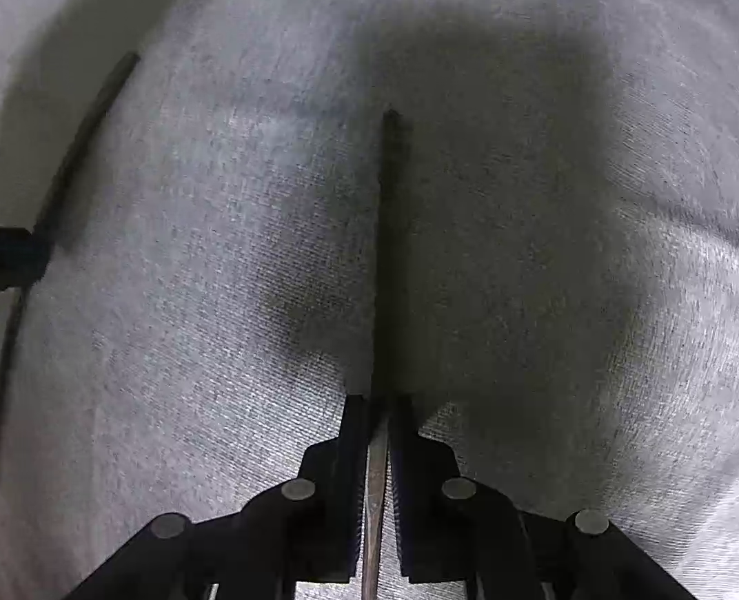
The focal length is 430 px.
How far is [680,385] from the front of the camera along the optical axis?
4.65 inches

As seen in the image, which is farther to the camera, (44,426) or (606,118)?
(44,426)

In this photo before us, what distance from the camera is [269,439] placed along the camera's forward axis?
13.5cm

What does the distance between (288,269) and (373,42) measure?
0.274 ft

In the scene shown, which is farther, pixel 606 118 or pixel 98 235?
pixel 98 235

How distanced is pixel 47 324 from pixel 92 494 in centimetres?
7.9

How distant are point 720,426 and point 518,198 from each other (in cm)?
12.0

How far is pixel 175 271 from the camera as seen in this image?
0.448 feet

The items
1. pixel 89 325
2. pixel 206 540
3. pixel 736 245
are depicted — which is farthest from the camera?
pixel 89 325

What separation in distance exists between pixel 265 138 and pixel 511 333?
0.102 metres

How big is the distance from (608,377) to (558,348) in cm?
2.2

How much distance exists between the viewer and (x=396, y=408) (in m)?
0.120

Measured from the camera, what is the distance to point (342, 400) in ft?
0.431

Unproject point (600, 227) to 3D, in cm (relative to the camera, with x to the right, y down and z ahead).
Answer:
(7.4, -2.3, 12.0)

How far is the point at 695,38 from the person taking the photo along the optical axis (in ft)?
0.366

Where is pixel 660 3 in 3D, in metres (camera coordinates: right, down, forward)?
(0.122, -0.125, 0.113)

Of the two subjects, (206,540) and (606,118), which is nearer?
(206,540)

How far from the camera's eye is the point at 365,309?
129mm

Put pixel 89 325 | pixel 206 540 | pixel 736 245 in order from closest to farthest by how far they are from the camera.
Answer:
pixel 206 540 → pixel 736 245 → pixel 89 325

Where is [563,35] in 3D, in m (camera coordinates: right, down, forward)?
(0.070, -0.096, 0.119)

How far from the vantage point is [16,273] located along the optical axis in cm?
12.6

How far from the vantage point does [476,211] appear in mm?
125

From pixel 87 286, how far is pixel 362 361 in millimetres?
114
